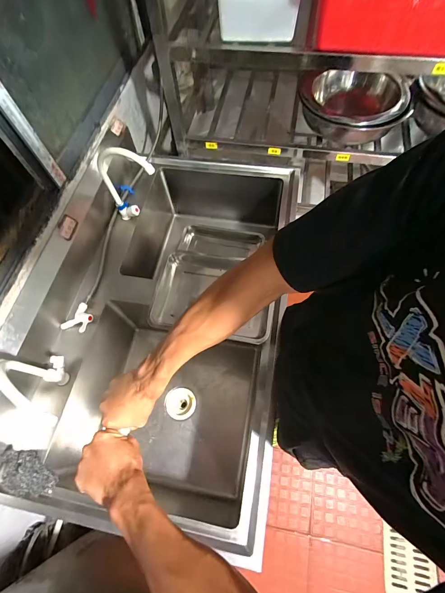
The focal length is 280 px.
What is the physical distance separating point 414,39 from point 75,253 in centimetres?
117.6

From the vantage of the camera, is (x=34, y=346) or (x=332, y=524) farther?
(x=332, y=524)

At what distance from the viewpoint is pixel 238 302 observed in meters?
0.372

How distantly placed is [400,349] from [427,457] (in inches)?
3.65

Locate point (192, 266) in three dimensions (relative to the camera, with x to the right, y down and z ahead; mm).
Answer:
(-96, -96, 924)

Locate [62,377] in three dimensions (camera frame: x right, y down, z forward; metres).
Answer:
(-0.441, 0.224, 0.784)

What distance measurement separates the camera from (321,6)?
711 millimetres

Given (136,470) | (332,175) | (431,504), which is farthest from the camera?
(332,175)

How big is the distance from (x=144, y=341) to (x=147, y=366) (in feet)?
2.148

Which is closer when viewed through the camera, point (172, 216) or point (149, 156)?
point (149, 156)

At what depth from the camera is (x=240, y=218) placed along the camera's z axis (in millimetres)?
1338

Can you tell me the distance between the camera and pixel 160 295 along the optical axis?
2.970 feet

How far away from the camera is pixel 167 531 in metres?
0.326

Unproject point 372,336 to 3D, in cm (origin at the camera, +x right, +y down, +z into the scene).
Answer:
(17.4, 4.6, 33.1)

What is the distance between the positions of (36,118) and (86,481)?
0.838 m

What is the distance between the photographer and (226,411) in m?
1.015

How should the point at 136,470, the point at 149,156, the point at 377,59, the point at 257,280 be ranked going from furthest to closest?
1. the point at 149,156
2. the point at 377,59
3. the point at 136,470
4. the point at 257,280

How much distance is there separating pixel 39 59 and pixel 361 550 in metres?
2.003

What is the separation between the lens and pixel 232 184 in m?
1.162

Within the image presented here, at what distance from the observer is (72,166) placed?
0.869 metres

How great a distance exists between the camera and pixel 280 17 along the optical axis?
877 mm

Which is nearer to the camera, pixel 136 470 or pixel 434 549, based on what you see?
pixel 434 549

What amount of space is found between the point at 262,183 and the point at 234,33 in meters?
0.460
